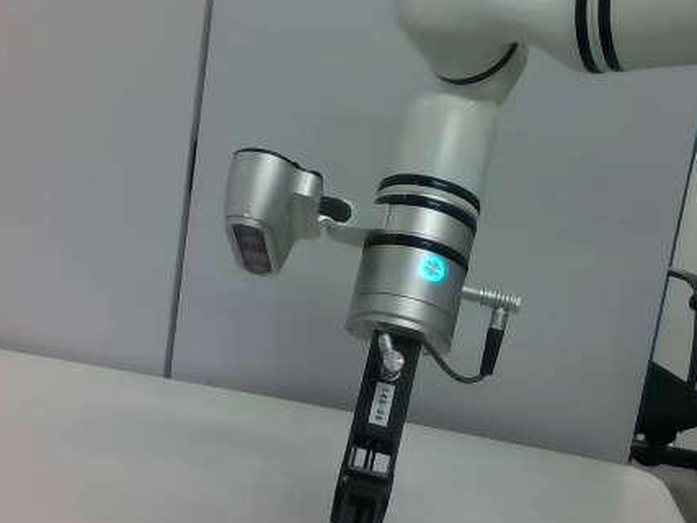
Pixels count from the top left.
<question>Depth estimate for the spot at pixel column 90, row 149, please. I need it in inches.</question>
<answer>approx. 32.6 in</answer>
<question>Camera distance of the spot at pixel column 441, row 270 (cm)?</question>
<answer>approx. 51.2 cm</answer>
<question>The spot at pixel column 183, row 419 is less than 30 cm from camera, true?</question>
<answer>no</answer>
